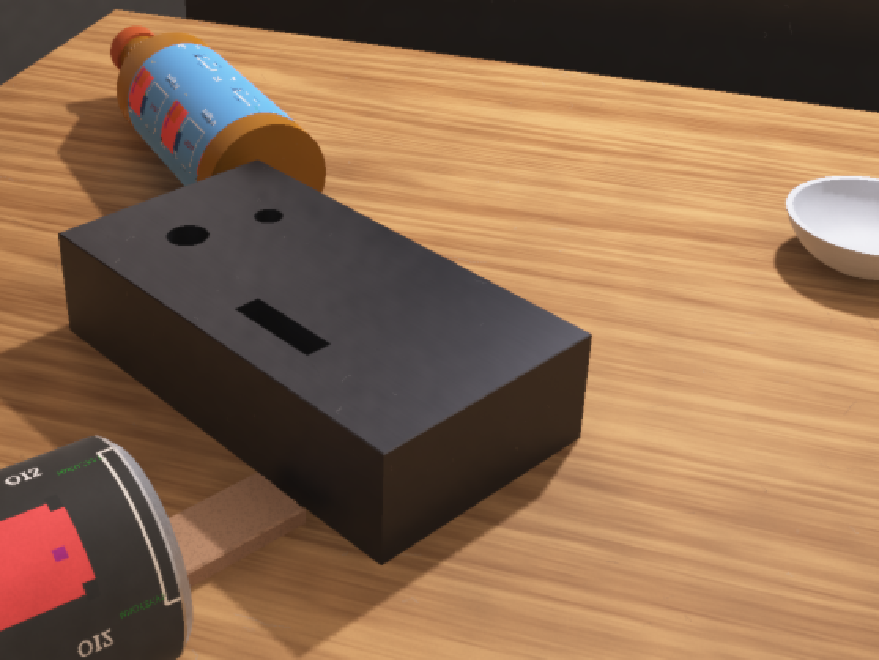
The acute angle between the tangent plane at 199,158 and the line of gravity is 23 degrees.
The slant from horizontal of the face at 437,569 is 0 degrees.
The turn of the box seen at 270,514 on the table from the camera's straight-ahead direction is 45 degrees.
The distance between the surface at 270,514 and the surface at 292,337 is 72 millimetres.
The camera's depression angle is 33 degrees.
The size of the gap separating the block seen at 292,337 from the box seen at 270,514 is 5 millimetres.
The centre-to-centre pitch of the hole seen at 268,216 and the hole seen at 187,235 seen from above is 38 millimetres.
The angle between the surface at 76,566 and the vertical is 45 degrees.
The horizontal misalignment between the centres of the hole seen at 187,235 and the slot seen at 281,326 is 82 millimetres.
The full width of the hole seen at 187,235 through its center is 18 millimetres.
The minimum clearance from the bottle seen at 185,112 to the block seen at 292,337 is 7 millimetres.
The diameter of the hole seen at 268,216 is 13 millimetres.
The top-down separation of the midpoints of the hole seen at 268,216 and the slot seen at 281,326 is 88 millimetres.
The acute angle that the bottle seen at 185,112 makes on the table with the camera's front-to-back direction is 32 degrees.
